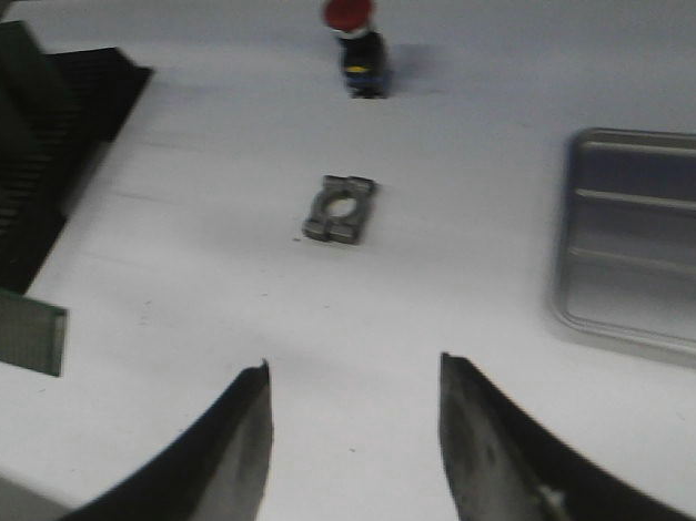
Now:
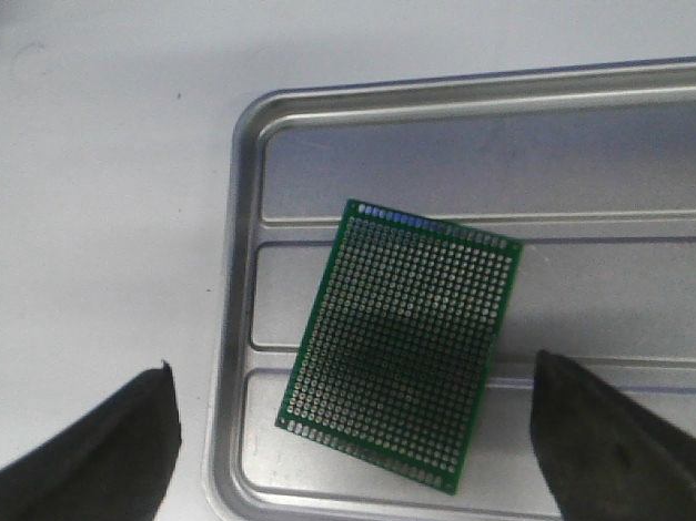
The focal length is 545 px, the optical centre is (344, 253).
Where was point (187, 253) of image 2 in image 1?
[529, 203]
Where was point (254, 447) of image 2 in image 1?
[574, 297]
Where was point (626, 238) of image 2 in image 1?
out of view
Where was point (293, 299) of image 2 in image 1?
[599, 229]
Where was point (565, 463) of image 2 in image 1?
on the gripper
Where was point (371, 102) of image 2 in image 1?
[649, 139]
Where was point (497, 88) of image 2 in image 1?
out of view
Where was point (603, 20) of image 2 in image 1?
out of view
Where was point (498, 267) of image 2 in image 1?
out of view
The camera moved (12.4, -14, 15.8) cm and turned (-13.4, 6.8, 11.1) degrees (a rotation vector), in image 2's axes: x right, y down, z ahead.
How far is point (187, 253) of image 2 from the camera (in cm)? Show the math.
In image 1: (529, 203)
Lens distortion: small
Corrected for the turn = (529, 203) rotated by (13.4, -6.8, -11.1) degrees = (442, 43)
Disparity in x = 442 - 187 = 255 px
Pixels from centre = 442 - 344 = 98 px
Depth = (focal length * move right - pixels from centre * move ahead) / disparity = (545 * 12.4 - 98 * 15.8) / 255 = (6758 - 1548.4) / 255 = 5209.6 / 255 = 20.4 cm
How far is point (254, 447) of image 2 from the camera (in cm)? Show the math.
In image 1: (574, 297)
Lens distortion: small
Corrected for the turn = (574, 297) rotated by (13.4, -6.8, -11.1) degrees = (496, 132)
Disparity in y = 132 - 447 = -315 px
Pixels from centre = 132 - 253 = -121 px
Depth = (focal length * move down - pixels from centre * move ahead) / disparity = (545 * (-14) - (-121) * 15.8) / (-315) = (-7630 - (-1911.8)) / (-315) = -5718.2 / (-315) = 18.2 cm
